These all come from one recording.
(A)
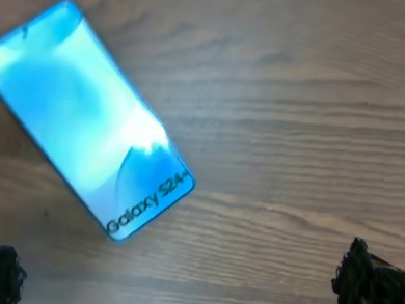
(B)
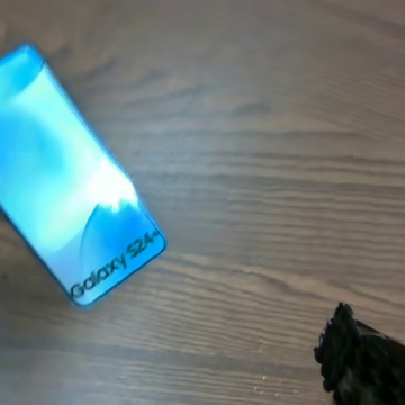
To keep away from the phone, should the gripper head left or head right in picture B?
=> Right
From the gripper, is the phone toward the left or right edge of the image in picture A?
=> Left
